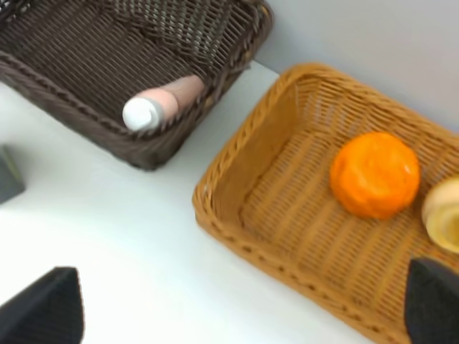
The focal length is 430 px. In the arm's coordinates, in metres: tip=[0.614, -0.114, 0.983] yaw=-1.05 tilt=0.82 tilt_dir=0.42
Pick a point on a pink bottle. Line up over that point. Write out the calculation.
Pink bottle: at (168, 100)
Going straight down, the gripper lands at: (201, 341)
Offset right in the image ≈ -0.033 m
Offset up in the image ≈ 0.164 m
Image right, in the arm's axes = (cos(yaw), sin(yaw)) = (cos(-1.05), sin(-1.05)) = (0.498, -0.867)
Image up, in the arm's axes = (-sin(yaw), cos(yaw)) = (0.867, 0.498)
Move = offset right × image right + offset up × image up = -0.033 × (0.498, -0.867) + 0.164 × (0.867, 0.498) = (0.126, 0.110) m
Target = tip + move = (0.614, -0.114) + (0.126, 0.110) = (0.740, -0.004) m
Length of the move = √(0.126² + 0.110²) = 0.167 m
Lined up to begin with (within 0.02 m)? 0.167 ≥ 0.02, so no
